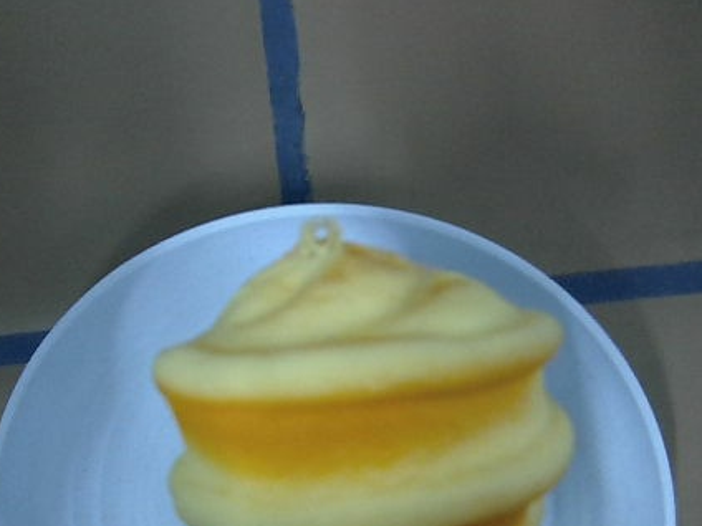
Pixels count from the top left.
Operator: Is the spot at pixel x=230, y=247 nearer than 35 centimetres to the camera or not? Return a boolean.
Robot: true
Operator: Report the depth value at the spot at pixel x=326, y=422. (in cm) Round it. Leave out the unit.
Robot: 10
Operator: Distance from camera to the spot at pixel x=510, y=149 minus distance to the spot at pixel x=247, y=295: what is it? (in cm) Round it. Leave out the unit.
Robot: 12
